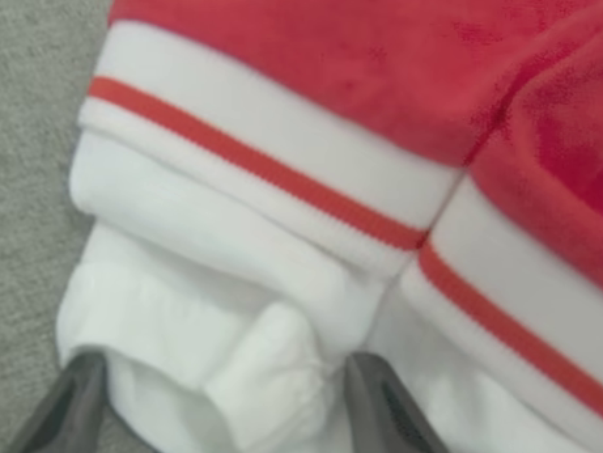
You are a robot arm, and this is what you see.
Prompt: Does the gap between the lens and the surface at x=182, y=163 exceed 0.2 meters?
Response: no

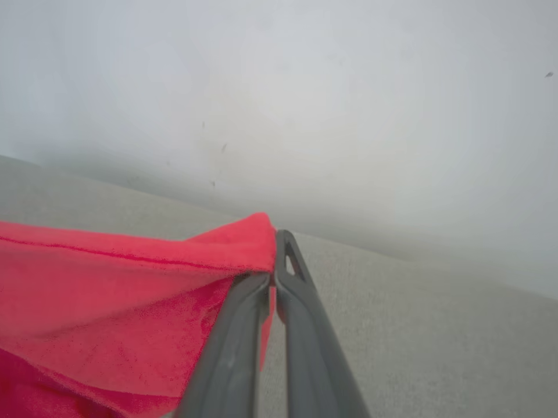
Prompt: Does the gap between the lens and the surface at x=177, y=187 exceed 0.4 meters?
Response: yes

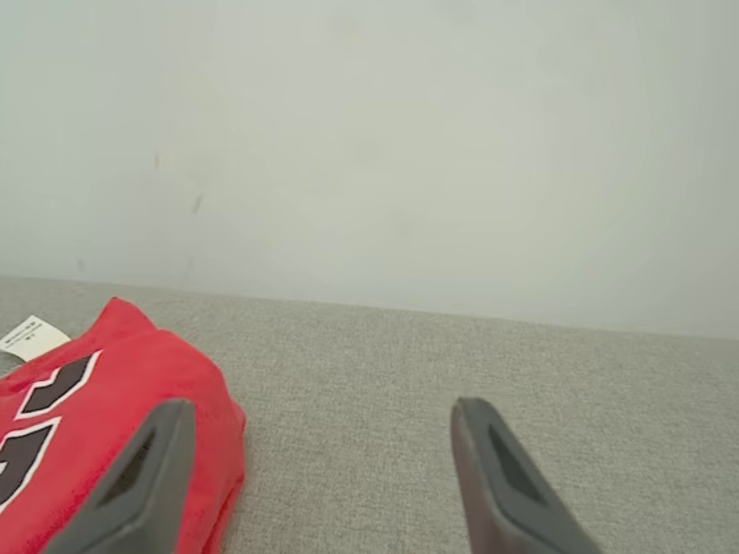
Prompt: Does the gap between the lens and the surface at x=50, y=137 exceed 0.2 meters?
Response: yes

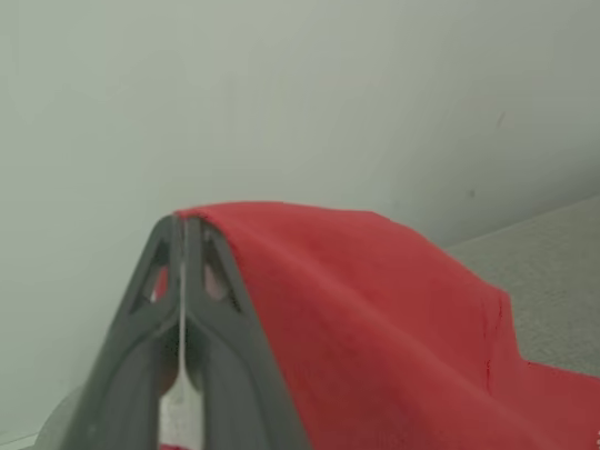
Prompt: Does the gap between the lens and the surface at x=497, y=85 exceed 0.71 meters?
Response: no

